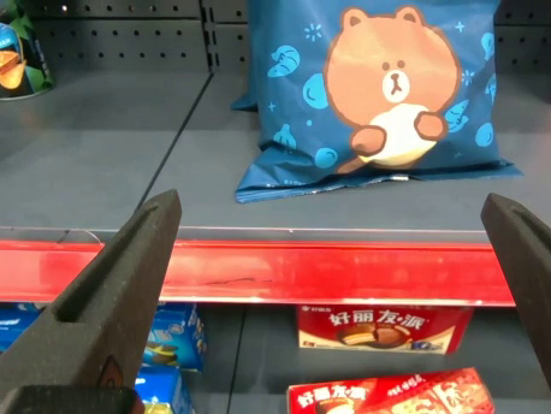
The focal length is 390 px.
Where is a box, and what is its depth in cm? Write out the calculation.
Position in the image: (419, 330)
Opposite edges: (298, 328), (464, 330)
Apparent size = √((464 − 298)² + (330 − 328)²) = 166 px
True size ≈ 25.6 cm
Depth = focal length × true size ÷ apparent size = 390 × 25.6 ÷ 166 = 60.1 cm
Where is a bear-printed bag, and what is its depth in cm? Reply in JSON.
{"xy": [373, 78], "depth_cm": 26.0}
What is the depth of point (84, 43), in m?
0.46
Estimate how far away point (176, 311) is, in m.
0.55
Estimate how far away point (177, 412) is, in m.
0.48
